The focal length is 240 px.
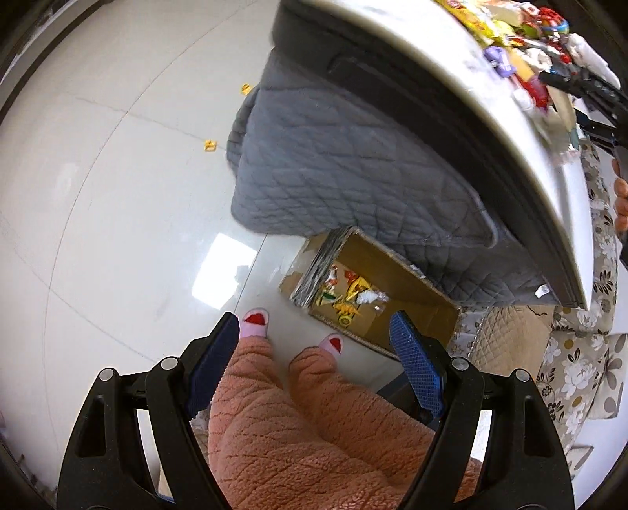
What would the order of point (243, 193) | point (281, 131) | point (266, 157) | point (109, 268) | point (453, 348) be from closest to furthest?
point (281, 131) < point (266, 157) < point (243, 193) < point (109, 268) < point (453, 348)

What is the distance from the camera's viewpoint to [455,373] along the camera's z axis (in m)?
0.063

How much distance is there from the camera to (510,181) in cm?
17.0

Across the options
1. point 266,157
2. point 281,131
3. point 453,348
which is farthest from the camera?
point 453,348

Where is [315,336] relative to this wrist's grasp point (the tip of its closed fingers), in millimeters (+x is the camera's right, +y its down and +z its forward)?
(-3, 259, 700)

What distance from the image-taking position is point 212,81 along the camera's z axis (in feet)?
2.435

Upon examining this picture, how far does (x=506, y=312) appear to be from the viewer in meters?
0.736

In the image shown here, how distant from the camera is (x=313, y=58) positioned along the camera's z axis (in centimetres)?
14.9

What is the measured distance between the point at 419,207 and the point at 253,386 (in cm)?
44.1

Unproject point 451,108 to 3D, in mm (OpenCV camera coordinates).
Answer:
(103, -111, 138)

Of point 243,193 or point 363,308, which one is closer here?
point 243,193

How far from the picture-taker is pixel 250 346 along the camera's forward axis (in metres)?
0.654

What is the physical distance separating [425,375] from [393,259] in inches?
17.15

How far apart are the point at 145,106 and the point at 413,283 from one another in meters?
1.148

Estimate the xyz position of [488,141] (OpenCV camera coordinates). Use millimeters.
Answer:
(141, -93, 144)

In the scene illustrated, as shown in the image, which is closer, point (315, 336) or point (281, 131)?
point (281, 131)

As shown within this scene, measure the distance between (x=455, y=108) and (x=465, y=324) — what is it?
3.373ft

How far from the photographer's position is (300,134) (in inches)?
10.53

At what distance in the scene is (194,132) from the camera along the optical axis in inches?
28.44

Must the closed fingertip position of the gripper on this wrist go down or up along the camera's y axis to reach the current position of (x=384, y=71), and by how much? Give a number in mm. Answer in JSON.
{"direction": "up", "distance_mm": 171}

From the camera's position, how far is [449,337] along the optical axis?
535mm

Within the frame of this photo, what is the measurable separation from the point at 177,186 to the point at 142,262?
0.287 metres

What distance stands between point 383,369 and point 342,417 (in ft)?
1.859

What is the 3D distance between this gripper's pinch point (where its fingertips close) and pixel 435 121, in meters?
0.179

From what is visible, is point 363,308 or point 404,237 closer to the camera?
point 404,237

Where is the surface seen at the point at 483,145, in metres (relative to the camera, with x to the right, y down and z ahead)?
(0.141, -0.092, 0.153)

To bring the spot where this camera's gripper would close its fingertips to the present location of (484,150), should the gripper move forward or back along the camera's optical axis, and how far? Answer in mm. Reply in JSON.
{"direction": "forward", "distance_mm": 26}
